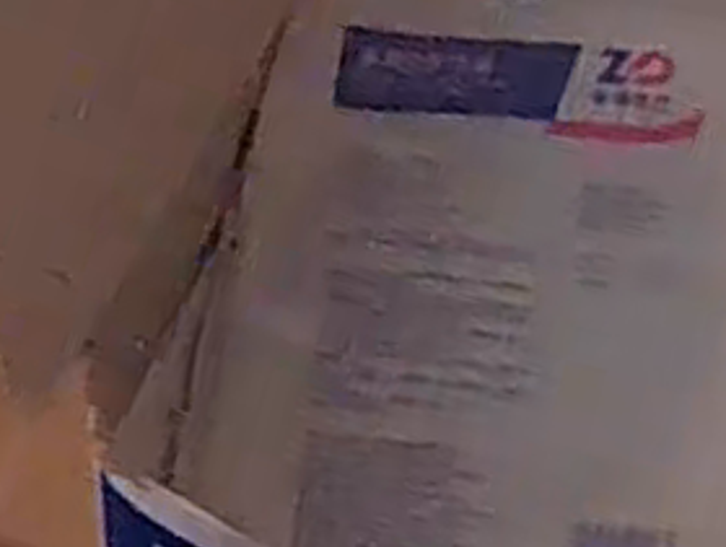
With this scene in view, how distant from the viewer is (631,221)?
0.39m

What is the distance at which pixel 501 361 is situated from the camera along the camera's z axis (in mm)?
373

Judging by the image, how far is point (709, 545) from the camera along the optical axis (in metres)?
0.35

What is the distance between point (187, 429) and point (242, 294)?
0.04 meters

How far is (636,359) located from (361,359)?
0.06 metres

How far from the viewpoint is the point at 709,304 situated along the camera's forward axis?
14.88 inches

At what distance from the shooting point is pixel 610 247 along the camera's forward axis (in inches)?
15.09

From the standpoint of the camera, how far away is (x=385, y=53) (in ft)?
1.32

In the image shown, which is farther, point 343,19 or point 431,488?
point 343,19

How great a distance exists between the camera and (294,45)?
1.318 feet

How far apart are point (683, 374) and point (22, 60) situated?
25.1 centimetres

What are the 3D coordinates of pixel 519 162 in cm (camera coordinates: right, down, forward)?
(3.9, -2.8, 39.3)

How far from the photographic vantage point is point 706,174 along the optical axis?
0.39m

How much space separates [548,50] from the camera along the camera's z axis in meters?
0.40

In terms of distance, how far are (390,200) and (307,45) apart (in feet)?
0.16

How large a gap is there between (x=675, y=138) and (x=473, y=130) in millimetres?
50

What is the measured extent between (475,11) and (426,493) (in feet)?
0.42

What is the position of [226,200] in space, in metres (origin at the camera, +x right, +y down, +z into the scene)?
(-0.034, -0.018, 0.394)

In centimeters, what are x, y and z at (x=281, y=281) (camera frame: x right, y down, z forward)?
(-2.0, 0.2, 38.2)
